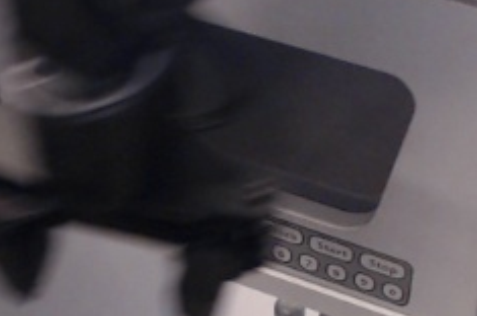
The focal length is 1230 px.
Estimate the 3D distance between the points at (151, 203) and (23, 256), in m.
0.05
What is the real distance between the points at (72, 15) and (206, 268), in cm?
10.0
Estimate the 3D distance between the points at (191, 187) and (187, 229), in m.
0.02
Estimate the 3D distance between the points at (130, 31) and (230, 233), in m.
0.08
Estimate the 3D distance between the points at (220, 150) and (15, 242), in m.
0.07
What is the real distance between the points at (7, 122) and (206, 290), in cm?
7.5
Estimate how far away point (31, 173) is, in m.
0.34
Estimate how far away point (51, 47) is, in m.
0.29
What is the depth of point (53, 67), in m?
0.30
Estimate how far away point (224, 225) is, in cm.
34.9
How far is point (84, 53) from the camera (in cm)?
28.8
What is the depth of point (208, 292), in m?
0.36
